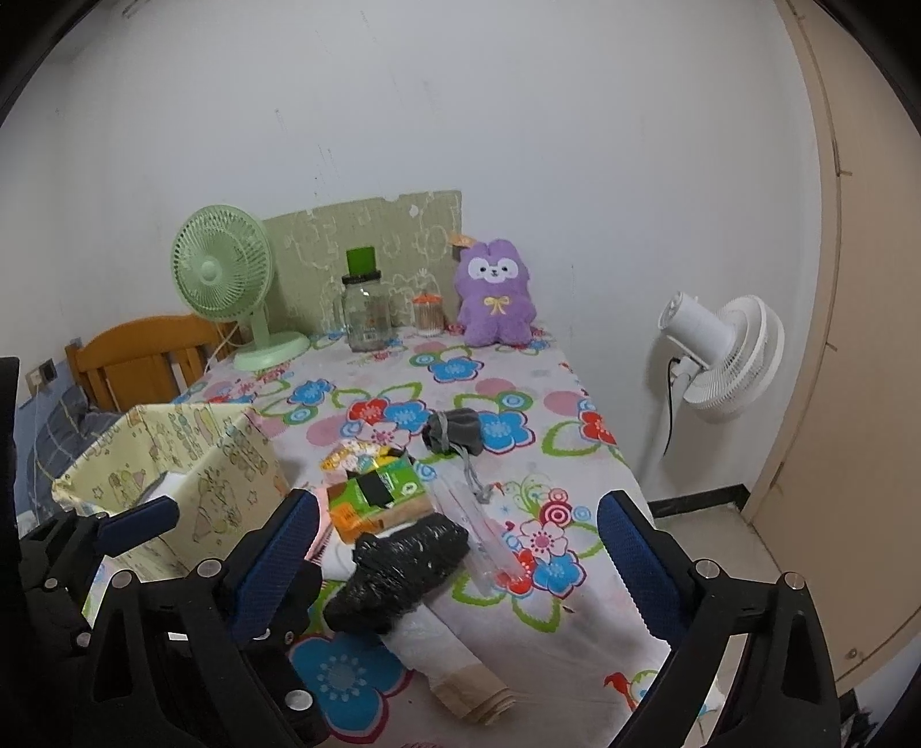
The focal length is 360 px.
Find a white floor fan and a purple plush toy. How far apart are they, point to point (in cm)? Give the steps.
White floor fan: pixel (734, 349), depth ≈ 52.7 cm
Purple plush toy: pixel (490, 279), depth ≈ 60.0 cm
Offset across the image ≈ 48.8 cm
Depth offset = 60.0 − 52.7 = 7.3 cm
Straight-line distance = √(offset across the image² + depth offset²) = √(48.8² + 7.3²) = 49.3 cm
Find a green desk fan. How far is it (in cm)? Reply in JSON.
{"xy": [222, 253], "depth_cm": 45.6}
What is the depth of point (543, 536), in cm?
25.6
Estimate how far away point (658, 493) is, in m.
1.000
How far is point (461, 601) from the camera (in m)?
0.211
